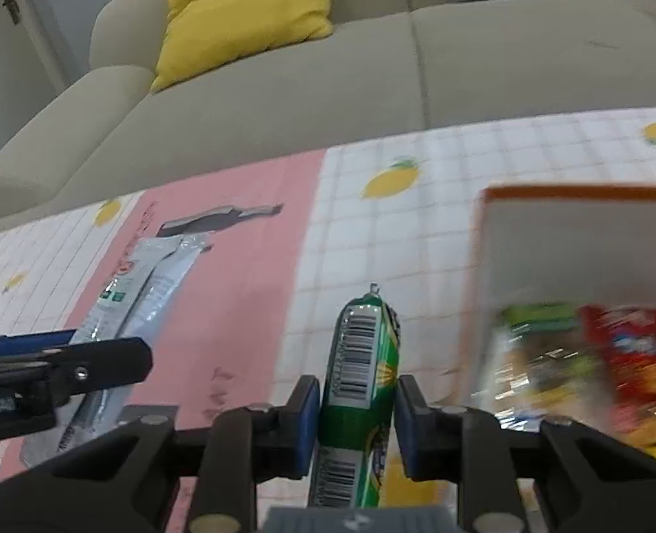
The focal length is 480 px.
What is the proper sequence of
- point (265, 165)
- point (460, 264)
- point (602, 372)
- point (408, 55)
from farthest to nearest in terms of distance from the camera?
point (408, 55) > point (265, 165) > point (460, 264) > point (602, 372)

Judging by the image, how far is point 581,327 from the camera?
0.931ft

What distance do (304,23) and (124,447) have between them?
3.311 ft

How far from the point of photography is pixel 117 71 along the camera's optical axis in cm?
120.5

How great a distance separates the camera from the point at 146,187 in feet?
2.317

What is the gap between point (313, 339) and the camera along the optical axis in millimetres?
388

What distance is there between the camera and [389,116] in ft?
2.146

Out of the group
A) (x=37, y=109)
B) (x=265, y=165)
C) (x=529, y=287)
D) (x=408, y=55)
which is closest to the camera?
(x=529, y=287)

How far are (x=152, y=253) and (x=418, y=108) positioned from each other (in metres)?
0.555

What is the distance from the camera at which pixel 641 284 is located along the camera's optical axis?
0.285m

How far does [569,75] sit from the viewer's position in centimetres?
58.6

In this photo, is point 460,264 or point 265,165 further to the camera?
point 265,165

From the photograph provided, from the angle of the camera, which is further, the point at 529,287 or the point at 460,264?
the point at 460,264

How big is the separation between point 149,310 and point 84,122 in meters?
1.044

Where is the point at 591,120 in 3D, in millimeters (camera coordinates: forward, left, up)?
(506, -316, 179)

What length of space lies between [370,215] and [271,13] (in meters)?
0.693

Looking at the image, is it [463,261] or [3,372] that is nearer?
[3,372]

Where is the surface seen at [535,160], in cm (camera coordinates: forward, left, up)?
(47.7, -22.1, 11.5)

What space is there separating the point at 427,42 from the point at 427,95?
210 millimetres

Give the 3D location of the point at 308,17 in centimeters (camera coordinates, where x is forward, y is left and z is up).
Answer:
(93.3, 4.7, 52.8)

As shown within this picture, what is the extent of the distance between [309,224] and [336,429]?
396 millimetres

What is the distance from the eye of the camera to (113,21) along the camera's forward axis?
4.039ft

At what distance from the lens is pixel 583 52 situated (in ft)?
2.027
